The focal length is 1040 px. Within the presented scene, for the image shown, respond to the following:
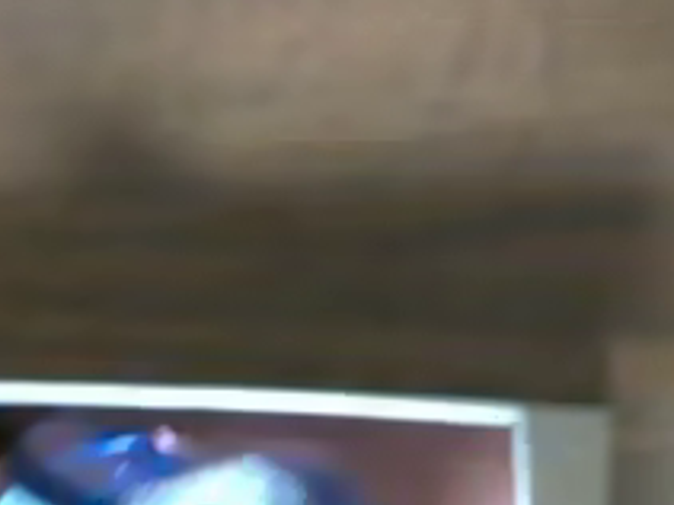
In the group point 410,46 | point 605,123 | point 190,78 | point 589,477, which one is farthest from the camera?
point 190,78

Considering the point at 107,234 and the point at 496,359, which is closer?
the point at 496,359

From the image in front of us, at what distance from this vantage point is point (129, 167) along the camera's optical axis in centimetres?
28.6

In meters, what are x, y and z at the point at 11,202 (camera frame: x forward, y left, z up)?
(0.298, 0.084, 0.012)

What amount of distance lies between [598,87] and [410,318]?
2.79 inches

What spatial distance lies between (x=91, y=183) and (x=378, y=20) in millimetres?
87

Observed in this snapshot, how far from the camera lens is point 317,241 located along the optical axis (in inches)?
10.35

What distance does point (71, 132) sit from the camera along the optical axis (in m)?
0.29

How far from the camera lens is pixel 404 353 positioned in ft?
0.82

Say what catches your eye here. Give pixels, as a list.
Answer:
- box [573,490]

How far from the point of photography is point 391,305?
0.25 metres

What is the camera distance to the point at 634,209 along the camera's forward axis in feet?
0.77

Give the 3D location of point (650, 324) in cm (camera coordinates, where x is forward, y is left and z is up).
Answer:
(22.9, -7.1, -1.6)

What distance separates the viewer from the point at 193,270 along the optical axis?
0.28 meters

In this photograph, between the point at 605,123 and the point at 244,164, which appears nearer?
the point at 605,123

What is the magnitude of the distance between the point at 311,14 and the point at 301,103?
0.02 meters

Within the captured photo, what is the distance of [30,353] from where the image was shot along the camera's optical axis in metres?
0.29

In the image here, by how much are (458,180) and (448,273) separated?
23 mm
